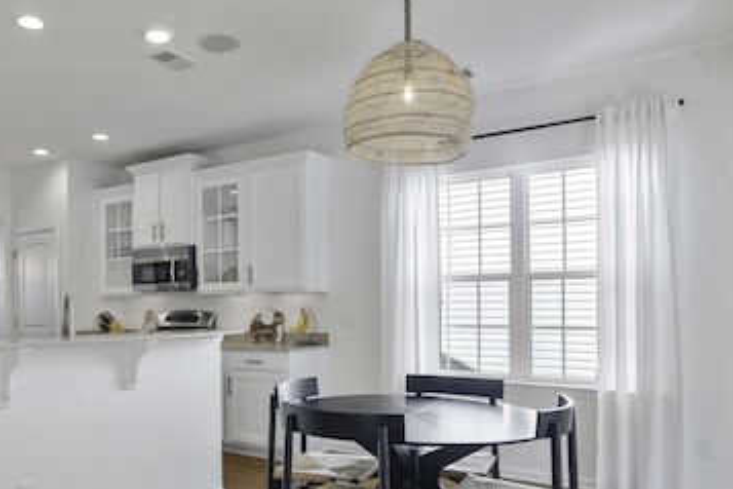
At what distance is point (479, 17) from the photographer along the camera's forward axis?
361 cm

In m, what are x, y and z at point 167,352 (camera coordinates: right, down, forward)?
(-1.12, 0.60, 3.48)

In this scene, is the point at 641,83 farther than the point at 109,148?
No

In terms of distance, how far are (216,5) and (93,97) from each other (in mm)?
1705

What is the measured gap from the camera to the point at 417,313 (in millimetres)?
4747

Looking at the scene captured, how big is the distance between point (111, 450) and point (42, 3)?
2.22 metres

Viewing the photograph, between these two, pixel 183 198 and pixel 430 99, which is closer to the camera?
pixel 430 99

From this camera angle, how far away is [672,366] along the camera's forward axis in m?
4.02

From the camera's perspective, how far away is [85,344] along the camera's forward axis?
2830 mm

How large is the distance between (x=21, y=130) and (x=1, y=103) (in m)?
0.71

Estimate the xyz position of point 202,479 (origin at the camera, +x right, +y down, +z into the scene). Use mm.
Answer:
(-986, 1413, 3683)

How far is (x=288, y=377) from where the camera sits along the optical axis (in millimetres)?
4921

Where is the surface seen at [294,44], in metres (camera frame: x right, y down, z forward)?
(-0.42, -1.11, 3.78)

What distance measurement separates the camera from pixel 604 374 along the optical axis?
165 inches

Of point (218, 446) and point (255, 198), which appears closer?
point (218, 446)

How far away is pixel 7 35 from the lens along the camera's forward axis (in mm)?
3431

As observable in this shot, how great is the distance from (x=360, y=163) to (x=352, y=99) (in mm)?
2464

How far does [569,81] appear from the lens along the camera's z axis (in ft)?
15.0

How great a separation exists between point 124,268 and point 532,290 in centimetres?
383

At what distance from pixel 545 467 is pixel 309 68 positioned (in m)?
3.00

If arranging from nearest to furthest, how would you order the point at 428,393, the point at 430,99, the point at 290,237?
the point at 430,99
the point at 428,393
the point at 290,237

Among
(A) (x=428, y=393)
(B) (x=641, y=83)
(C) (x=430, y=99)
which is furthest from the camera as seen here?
(B) (x=641, y=83)

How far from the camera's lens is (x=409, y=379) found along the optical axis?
12.0ft
